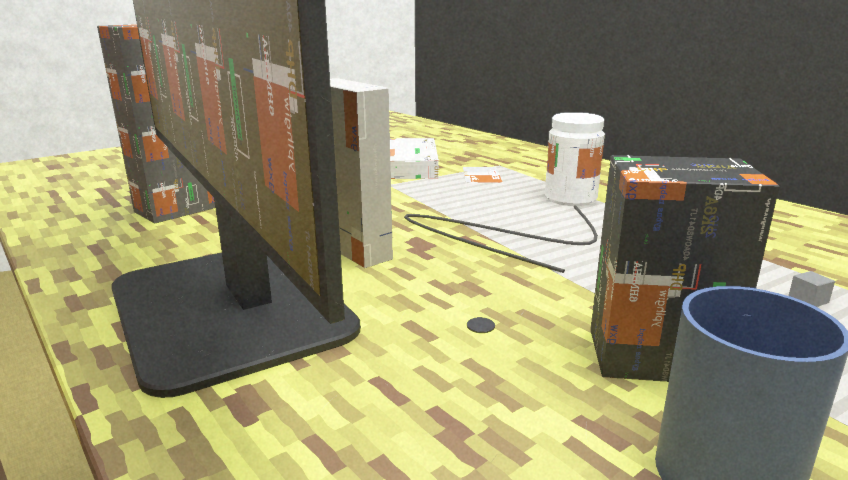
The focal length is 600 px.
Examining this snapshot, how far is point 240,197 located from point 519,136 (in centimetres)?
96.2

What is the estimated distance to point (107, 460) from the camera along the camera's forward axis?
35.5 centimetres

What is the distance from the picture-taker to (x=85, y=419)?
390mm

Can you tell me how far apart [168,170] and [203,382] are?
388 millimetres

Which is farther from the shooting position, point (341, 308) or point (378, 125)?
point (378, 125)

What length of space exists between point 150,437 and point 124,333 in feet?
0.427

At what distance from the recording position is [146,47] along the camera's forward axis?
0.608 metres

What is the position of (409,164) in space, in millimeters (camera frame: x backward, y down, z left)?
(-893, -113, 22)

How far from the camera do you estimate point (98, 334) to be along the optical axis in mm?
488

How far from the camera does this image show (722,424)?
295 millimetres

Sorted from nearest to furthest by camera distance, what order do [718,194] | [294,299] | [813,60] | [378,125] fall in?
[718,194]
[294,299]
[378,125]
[813,60]

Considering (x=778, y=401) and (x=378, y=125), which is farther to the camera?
(x=378, y=125)

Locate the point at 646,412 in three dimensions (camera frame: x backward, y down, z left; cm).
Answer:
(-39.4, 11.4, -14.7)

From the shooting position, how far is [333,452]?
0.361 metres

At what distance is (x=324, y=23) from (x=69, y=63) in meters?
2.861

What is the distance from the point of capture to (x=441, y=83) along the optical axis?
1428 mm

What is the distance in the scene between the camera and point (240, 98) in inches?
13.41
